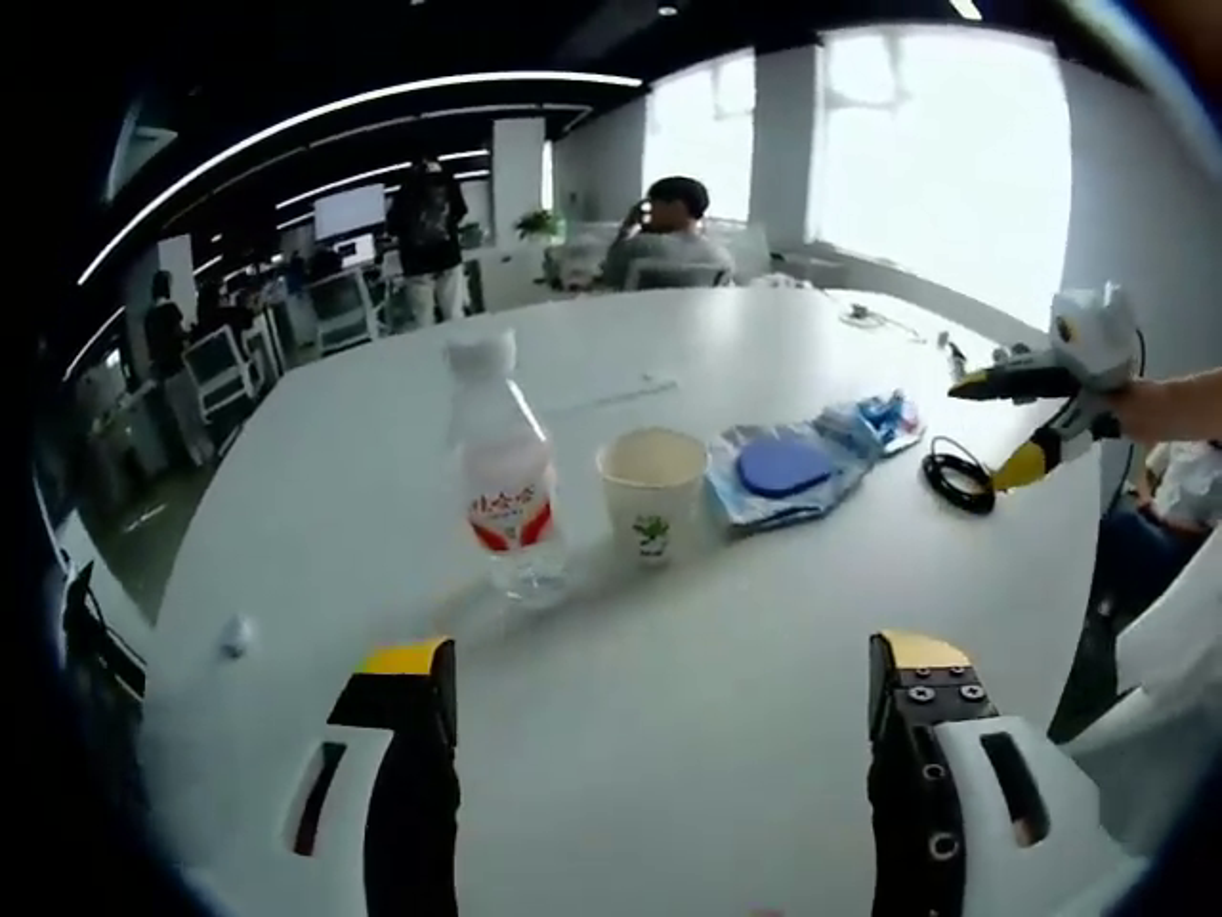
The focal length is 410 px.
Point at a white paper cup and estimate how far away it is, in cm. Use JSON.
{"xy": [652, 469], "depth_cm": 28.8}
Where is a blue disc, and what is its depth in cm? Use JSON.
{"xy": [778, 469], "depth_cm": 36.8}
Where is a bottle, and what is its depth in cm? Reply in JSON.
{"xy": [503, 447], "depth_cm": 18.3}
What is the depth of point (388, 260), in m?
2.42
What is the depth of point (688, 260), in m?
1.34
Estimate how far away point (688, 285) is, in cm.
135.4
